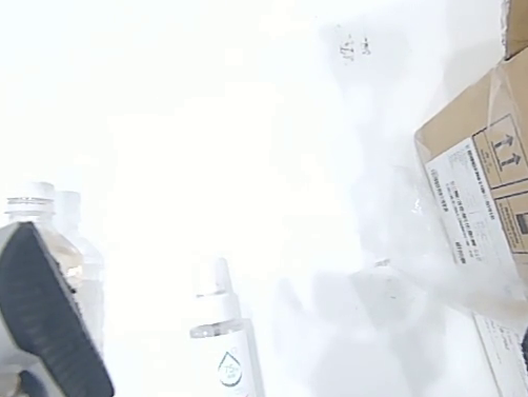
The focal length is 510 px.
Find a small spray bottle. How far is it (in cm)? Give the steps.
Location: (225, 362)
Edge pixels: (196, 365), (253, 355)
Span in pixels = sqrt((253 - 196)^2 + (365 - 355)^2) = 58 px
Actual span: about 3.9 cm
Distance = focal length * actual span / span in pixels = 510 * 3.9 / 58 = 34.3 cm
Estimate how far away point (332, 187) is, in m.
0.386
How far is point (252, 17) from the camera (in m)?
0.384
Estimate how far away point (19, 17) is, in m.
0.372
